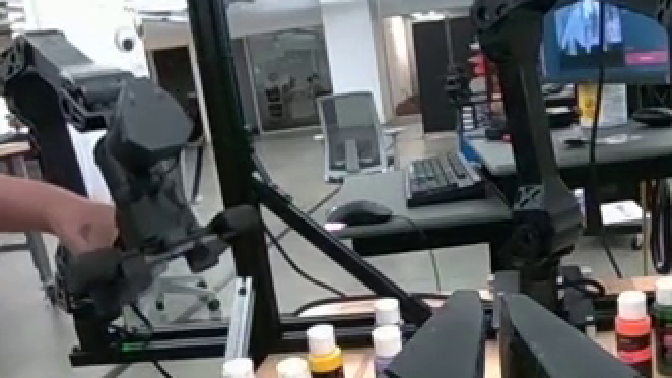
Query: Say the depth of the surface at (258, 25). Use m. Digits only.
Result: 5.41
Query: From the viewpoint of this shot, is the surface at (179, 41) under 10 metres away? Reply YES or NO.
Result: YES.
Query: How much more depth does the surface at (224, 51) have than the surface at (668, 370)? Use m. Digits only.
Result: 0.19
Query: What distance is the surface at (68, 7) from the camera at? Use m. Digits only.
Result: 3.98
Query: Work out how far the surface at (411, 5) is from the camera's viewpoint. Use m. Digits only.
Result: 5.30
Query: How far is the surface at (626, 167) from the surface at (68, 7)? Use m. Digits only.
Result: 3.59
